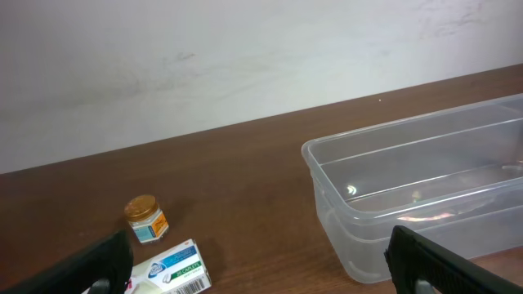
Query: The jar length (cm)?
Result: 5.8 cm
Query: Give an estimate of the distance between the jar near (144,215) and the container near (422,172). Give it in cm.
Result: 35.6 cm
